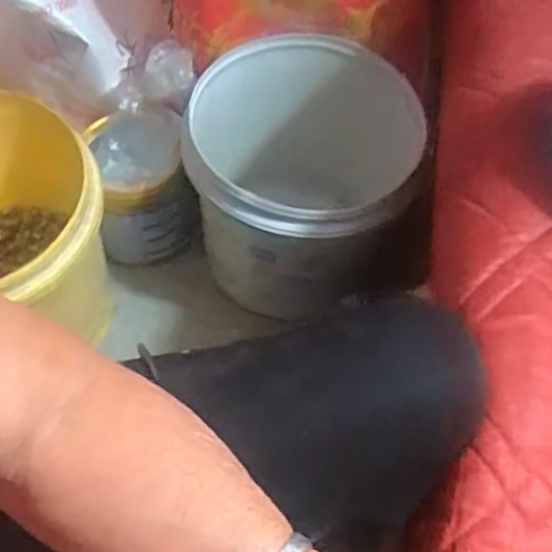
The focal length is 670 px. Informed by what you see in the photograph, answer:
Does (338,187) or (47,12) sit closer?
(47,12)

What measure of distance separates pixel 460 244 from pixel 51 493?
30.1 centimetres

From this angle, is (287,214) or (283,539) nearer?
(283,539)

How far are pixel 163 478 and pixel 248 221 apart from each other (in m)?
0.443

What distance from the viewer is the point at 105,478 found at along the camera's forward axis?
283 millimetres

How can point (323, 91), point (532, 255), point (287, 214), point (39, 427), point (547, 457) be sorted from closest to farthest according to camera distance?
point (39, 427) → point (547, 457) → point (532, 255) → point (287, 214) → point (323, 91)

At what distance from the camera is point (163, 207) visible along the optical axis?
2.648 feet

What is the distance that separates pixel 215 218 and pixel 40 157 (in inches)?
8.68

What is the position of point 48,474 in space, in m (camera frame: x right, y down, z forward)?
(-0.095, 0.083, 0.281)

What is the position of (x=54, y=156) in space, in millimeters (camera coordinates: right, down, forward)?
(-258, -139, 774)

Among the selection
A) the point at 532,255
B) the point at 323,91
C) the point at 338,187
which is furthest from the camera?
the point at 338,187

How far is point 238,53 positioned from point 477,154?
39.0 centimetres

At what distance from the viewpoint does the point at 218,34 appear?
3.494 feet

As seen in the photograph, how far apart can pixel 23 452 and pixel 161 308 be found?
66.6 centimetres

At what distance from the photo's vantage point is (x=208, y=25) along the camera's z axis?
3.507ft

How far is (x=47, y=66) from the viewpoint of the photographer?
948 mm

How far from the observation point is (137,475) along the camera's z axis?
0.283 m

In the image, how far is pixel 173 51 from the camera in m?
0.856

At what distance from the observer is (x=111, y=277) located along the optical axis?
0.920 meters

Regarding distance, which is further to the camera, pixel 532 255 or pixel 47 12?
pixel 47 12

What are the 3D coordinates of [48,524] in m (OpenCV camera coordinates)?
(-0.100, 0.109, 0.294)

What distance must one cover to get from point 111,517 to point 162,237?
23.45 inches

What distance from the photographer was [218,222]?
76.7 centimetres
